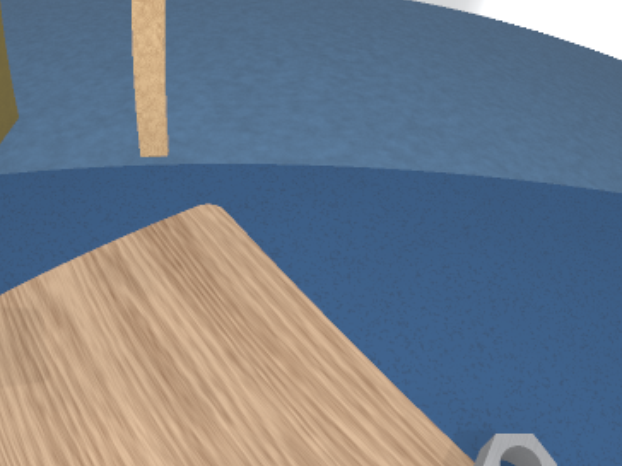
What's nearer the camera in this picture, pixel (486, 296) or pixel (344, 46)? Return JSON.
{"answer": "pixel (486, 296)"}
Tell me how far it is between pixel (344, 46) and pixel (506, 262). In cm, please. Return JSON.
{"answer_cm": 258.6}
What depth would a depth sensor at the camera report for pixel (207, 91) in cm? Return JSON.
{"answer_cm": 191.7}
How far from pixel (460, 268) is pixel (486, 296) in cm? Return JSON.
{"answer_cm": 1.9}
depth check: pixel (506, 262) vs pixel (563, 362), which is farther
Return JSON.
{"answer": "pixel (506, 262)"}
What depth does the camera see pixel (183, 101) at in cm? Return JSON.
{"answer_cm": 182.9}
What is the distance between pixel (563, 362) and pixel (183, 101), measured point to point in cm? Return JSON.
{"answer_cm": 187.5}
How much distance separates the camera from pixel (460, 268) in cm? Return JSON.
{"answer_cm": 21.3}
